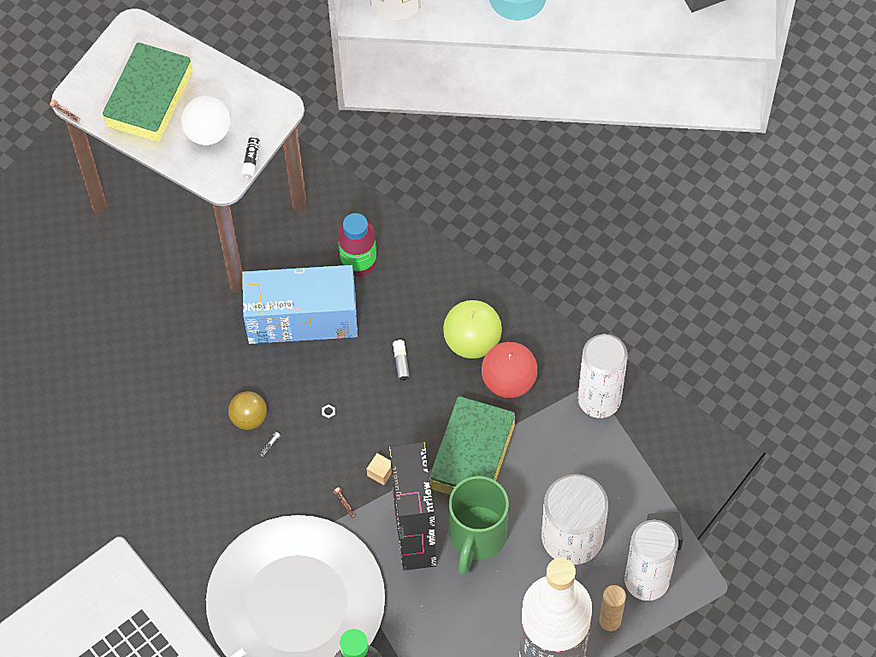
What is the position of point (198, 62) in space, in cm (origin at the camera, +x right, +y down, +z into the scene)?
(-28.7, -31.8, 271.8)

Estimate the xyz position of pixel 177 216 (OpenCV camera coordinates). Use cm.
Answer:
(-33.4, -14.4, 291.0)

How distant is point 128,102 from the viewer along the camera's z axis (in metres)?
2.662

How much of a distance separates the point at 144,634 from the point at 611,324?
1.202 m

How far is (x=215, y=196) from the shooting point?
263.7 centimetres

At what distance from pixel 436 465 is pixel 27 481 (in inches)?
19.60

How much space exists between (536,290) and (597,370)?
0.989m

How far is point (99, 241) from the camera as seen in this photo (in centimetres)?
289.5

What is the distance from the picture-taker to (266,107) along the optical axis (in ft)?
8.824

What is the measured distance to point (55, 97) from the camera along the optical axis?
8.856 ft

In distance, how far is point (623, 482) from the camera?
107.87 inches

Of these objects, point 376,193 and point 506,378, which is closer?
point 506,378

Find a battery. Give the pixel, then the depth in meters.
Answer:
(401, 360), 2.800 meters

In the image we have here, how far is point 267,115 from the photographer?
2.685m

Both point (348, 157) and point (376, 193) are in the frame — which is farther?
point (348, 157)

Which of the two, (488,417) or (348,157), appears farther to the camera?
(348,157)

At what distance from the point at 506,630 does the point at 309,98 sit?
55.03 inches

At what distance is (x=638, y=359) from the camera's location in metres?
3.586

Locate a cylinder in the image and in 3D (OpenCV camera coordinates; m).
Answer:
[612, 607], at (0.198, 0.318, 2.582)
